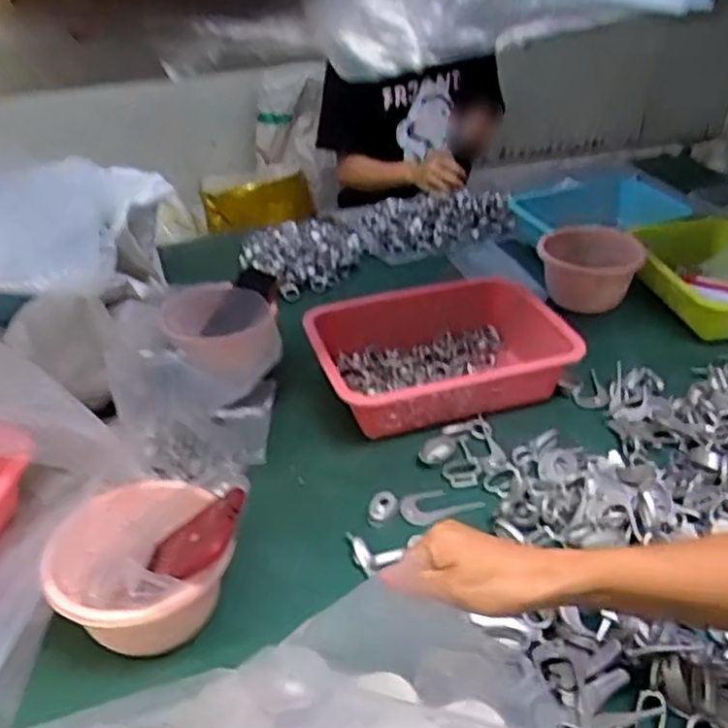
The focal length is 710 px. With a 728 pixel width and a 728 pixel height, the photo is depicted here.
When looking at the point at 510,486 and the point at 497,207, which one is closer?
the point at 510,486

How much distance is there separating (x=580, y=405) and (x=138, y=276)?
62.4 cm

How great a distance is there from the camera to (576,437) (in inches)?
32.07

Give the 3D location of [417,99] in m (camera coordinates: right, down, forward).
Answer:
(0.131, -0.645, 1.731)

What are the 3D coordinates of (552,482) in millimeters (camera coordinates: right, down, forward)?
(197, 124, 740)

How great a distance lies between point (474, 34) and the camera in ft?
1.629

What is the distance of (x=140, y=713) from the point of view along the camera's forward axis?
1.764 feet

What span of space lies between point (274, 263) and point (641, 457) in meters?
0.688

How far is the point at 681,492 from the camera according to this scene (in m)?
0.696

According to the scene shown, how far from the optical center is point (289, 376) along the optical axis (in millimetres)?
883

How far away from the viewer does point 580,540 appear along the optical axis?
25.35 inches

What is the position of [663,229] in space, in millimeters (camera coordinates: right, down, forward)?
(473, -212, 1119)

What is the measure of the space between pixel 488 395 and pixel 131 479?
433 mm

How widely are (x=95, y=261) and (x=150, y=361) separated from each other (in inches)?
14.48

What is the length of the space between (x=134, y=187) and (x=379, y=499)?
594 millimetres

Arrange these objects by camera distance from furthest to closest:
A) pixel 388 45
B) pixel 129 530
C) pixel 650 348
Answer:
pixel 650 348, pixel 129 530, pixel 388 45

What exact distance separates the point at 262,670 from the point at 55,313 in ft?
1.578

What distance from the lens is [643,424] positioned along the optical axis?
82.7 cm

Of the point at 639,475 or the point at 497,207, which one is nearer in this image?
the point at 639,475

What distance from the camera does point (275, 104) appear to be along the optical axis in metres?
2.075

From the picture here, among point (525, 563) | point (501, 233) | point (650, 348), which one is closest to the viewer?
point (525, 563)

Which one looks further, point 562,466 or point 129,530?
point 562,466

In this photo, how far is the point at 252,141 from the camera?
2.300 m
